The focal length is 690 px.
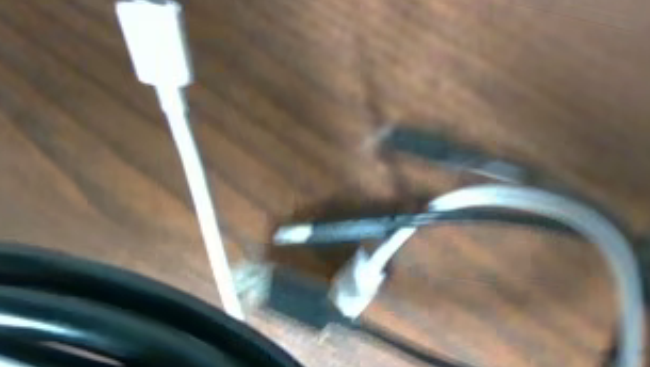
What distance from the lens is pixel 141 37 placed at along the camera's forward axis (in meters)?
0.256

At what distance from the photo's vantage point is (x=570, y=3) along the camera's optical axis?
24.0 centimetres

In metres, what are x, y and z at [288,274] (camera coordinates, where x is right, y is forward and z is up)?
(-0.012, 0.236, -0.031)

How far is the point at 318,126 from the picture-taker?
0.244 metres

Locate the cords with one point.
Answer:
(105,348)

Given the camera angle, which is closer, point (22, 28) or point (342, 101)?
point (342, 101)

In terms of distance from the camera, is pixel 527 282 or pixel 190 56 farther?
pixel 190 56

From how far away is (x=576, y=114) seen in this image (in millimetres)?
233

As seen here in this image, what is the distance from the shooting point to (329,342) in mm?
230

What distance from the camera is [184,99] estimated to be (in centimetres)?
25.2

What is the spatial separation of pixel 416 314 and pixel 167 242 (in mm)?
90

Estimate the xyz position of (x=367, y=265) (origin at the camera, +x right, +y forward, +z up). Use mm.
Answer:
(15, 233, -28)

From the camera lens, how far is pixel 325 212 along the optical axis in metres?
0.238

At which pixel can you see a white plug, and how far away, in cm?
[152, 24], 25.6 cm

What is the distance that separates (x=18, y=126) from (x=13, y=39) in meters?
0.033

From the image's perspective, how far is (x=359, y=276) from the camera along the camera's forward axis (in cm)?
23.3

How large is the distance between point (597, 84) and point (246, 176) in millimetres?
124

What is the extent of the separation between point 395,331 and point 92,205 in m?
0.116
